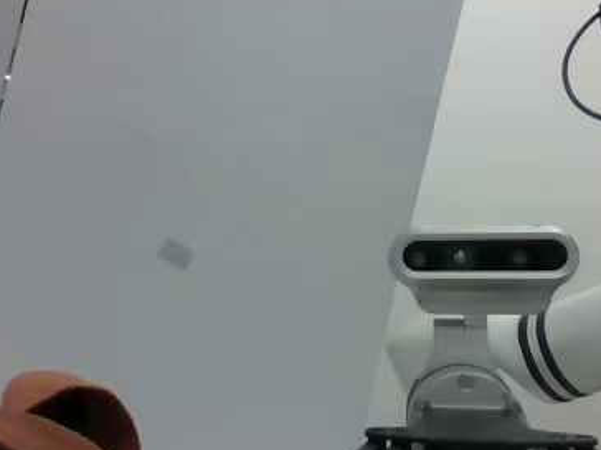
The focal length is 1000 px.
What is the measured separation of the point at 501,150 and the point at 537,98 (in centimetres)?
13.8

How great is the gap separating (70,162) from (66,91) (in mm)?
69

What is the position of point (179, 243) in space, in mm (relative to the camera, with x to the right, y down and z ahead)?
(-112, 17, 922)

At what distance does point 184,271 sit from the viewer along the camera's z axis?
91.9 centimetres

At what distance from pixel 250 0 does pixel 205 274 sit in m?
0.261

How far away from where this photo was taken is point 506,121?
2.255m

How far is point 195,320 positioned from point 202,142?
0.544 feet

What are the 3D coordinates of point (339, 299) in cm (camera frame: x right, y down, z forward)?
(3.4, 6.6, 90.3)

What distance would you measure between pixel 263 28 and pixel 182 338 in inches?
11.74

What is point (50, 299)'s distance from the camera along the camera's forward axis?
926 millimetres

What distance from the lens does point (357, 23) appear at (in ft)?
3.057

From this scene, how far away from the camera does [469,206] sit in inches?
88.30

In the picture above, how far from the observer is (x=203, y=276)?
917 millimetres

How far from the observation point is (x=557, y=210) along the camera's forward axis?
7.277ft

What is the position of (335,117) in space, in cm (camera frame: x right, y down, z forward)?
(3.2, -9.8, 92.3)

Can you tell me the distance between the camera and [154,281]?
36.22 inches

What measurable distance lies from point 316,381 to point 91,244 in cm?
24.3

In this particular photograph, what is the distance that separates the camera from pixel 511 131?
2.251 meters
